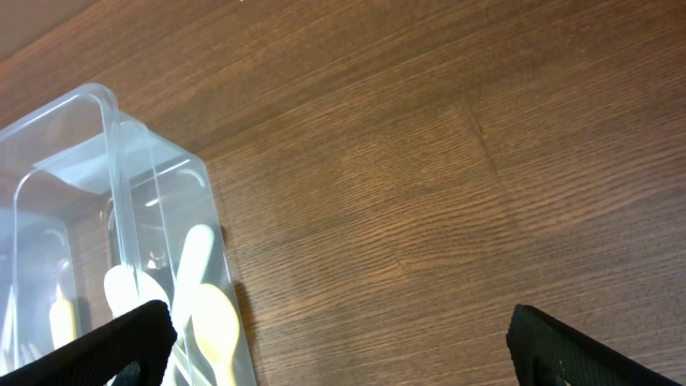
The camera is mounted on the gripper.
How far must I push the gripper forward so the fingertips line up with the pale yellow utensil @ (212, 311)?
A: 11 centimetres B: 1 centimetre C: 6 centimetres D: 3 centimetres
A
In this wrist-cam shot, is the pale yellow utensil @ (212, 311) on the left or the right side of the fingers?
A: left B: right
A
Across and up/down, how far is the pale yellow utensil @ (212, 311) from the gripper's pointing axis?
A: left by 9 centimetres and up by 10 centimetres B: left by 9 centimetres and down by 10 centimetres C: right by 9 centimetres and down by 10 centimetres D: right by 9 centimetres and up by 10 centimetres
B
